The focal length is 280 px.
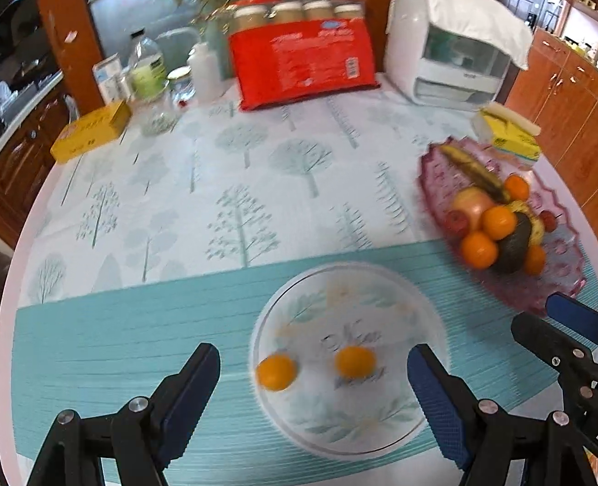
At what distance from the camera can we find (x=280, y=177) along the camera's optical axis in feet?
1.241

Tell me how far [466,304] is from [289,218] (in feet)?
0.764

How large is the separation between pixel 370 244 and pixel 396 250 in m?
0.033

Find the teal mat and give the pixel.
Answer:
(129, 330)

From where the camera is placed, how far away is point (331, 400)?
0.746 ft

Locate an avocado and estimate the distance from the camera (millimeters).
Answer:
(514,245), 252 millimeters

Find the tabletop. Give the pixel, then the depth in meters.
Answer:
[165, 183], 0.380 meters

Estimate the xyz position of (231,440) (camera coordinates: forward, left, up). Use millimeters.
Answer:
(206, 64, -177)

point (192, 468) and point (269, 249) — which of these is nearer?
point (192, 468)

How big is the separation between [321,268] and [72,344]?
323 mm

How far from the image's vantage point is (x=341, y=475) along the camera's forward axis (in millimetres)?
187

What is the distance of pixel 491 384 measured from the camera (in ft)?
0.734

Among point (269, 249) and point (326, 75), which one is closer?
point (269, 249)

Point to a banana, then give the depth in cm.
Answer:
(473,171), 28.0 cm

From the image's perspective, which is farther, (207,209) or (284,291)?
(207,209)

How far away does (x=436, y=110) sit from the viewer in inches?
19.92

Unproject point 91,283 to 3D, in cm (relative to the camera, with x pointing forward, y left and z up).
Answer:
(29.2, 27.1, -4.4)

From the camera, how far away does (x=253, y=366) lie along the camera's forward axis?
246 mm

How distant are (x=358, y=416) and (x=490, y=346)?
171 millimetres

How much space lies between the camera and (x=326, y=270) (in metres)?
0.301

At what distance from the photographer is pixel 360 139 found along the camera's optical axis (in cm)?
42.9
